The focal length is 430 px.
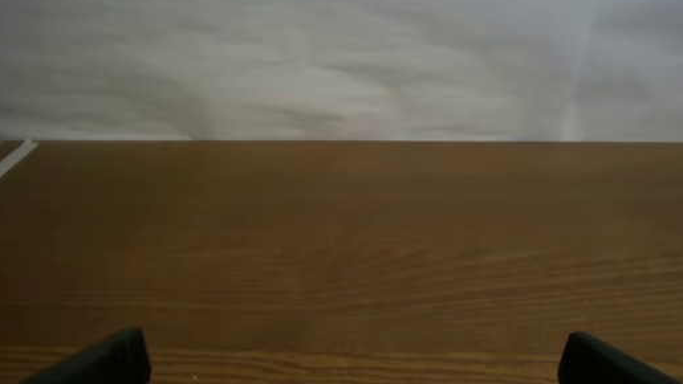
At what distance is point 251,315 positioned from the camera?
1.121ft

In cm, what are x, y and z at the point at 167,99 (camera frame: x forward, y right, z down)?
(62.0, -24.8, -13.2)

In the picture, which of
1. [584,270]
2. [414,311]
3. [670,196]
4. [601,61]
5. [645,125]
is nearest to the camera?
[414,311]

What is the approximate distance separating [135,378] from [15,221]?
0.489m

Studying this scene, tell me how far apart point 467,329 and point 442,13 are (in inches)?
15.77

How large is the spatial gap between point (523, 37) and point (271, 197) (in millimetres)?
382

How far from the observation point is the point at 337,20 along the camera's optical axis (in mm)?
556

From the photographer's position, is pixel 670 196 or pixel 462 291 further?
pixel 670 196

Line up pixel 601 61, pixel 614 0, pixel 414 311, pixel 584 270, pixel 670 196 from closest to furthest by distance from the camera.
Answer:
1. pixel 414 311
2. pixel 584 270
3. pixel 670 196
4. pixel 614 0
5. pixel 601 61

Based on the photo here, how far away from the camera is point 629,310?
1.086 ft

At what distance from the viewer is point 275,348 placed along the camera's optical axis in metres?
0.313

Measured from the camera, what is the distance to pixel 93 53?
591mm

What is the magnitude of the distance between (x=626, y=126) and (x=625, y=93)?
51mm

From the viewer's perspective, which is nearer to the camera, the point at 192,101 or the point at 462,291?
the point at 462,291

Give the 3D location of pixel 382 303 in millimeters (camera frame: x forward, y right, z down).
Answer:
(349, 34, 92)

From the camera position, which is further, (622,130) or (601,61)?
(622,130)

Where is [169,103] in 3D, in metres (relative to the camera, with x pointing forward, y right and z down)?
(0.624, -0.248, -0.127)

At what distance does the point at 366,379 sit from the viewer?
0.287m

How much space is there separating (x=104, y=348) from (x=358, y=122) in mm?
561

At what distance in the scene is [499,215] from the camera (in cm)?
45.7

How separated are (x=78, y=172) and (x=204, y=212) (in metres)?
0.226

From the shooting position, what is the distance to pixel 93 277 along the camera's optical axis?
387 mm

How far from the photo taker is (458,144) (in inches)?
24.39
